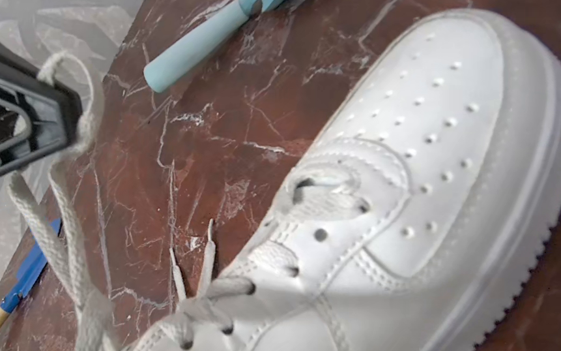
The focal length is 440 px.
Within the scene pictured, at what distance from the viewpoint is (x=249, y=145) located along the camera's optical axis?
30.5 cm

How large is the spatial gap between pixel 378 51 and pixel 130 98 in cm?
31.7

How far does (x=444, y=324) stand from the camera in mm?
145

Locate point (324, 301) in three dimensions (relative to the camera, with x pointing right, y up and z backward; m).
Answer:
(0.012, -0.035, -0.132)

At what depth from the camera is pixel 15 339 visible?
0.439 meters

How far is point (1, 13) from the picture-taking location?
1.805ft

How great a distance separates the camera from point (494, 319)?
160 mm

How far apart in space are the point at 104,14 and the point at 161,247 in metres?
0.438

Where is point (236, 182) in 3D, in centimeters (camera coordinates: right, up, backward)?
(-3.2, -0.5, -29.6)

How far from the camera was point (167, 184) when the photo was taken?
0.354m

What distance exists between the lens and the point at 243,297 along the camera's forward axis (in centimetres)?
13.2

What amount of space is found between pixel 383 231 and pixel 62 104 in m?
0.103

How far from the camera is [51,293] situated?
0.423m

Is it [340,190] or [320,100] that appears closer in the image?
[340,190]

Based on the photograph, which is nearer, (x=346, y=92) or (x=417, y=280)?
(x=417, y=280)

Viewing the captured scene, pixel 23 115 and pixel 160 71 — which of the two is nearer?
pixel 23 115

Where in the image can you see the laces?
(89, 314)

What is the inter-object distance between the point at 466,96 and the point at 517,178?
0.028 m
